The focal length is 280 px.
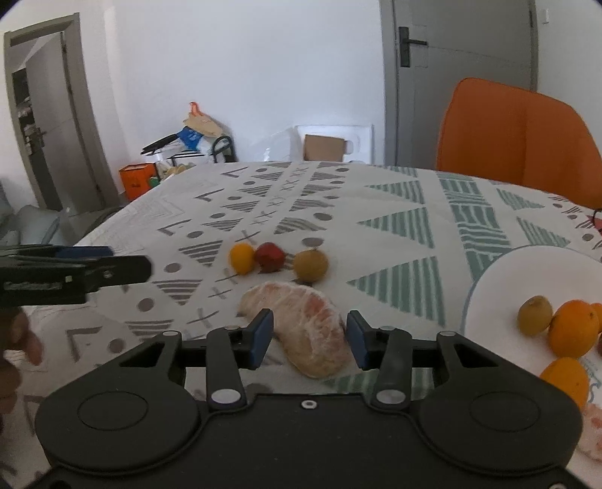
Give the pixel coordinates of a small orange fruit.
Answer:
(242, 258)

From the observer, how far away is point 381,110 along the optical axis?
1.378m

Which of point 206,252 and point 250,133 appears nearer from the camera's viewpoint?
point 206,252

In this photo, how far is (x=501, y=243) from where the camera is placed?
227 mm

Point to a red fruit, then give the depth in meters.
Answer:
[270, 257], 0.224 meters

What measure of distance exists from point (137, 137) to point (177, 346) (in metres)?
2.583

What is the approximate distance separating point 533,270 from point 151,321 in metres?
0.295

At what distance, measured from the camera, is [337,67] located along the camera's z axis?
1307mm

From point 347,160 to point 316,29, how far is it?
80.8 centimetres

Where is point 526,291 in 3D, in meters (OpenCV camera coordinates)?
(0.154, 0.030, 0.154)

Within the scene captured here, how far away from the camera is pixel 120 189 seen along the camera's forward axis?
226.7cm

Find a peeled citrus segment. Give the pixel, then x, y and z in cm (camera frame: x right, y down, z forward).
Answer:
(301, 324), at (-0.4, 3.7, 13.5)

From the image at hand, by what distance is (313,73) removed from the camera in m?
1.363

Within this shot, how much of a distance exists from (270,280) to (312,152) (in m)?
1.497

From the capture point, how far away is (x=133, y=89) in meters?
1.701

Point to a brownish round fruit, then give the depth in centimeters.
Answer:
(310,265), 20.9 centimeters

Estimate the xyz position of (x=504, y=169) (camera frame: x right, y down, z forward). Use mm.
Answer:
(440, -180, 504)

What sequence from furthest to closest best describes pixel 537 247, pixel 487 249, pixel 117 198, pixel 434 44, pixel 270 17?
1. pixel 117 198
2. pixel 270 17
3. pixel 434 44
4. pixel 487 249
5. pixel 537 247

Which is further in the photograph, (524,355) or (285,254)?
(285,254)

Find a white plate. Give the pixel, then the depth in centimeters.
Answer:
(527, 271), 15.8 centimeters

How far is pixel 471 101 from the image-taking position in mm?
474

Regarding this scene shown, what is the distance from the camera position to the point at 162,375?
6.0 centimetres
